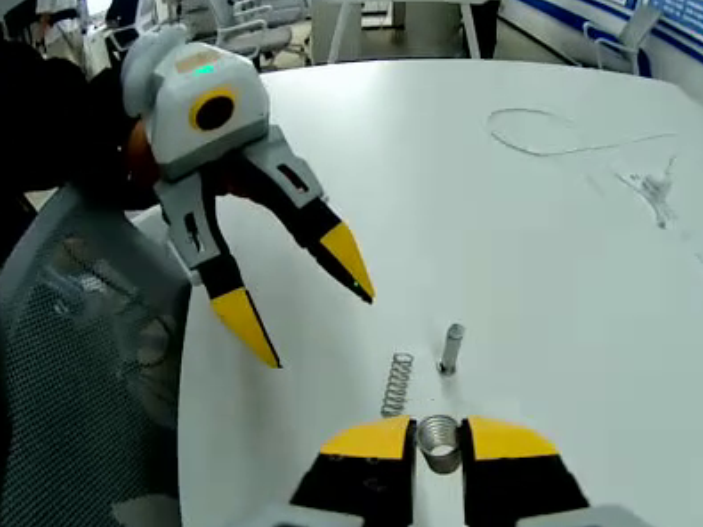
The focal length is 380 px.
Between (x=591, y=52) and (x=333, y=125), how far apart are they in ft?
10.29

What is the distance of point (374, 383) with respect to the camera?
0.29 metres

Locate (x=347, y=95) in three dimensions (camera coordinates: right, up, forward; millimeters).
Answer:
(-17, 297, 624)

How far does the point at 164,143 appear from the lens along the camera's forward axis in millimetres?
181

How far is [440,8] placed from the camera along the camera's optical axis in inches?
97.23

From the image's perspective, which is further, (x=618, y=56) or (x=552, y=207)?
(x=618, y=56)

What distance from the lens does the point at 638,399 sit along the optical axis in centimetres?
23.6

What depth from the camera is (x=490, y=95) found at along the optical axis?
0.60 meters

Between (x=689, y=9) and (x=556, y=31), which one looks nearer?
(x=689, y=9)

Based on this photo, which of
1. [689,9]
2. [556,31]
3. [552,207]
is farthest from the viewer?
[556,31]

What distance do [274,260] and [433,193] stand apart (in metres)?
0.20

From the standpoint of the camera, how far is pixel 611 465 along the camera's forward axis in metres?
0.21

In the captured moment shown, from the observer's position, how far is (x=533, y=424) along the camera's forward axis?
0.24 m

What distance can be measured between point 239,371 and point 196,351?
0.162 ft

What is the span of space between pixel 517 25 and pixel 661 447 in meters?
4.74

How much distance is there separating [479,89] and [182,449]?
70.9 cm

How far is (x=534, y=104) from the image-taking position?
58.2 centimetres

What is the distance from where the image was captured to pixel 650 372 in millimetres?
247

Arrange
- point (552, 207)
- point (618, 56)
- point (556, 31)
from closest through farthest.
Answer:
point (552, 207)
point (618, 56)
point (556, 31)

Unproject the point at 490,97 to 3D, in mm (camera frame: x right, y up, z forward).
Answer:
(242, 306, 601)

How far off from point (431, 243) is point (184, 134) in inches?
10.50

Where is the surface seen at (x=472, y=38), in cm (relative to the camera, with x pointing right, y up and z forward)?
(65.5, 134.5, 185.3)

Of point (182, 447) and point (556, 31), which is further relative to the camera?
point (556, 31)
